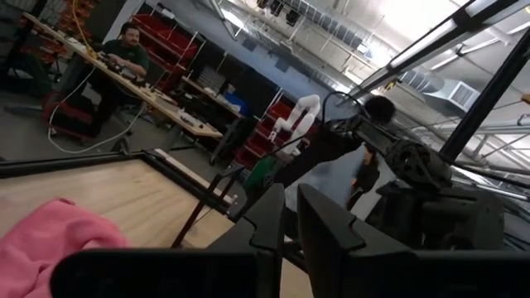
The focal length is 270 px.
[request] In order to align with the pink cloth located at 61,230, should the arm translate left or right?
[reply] left
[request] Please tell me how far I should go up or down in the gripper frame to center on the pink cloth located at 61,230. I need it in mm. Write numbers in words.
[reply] down one hundred sixty-four millimetres
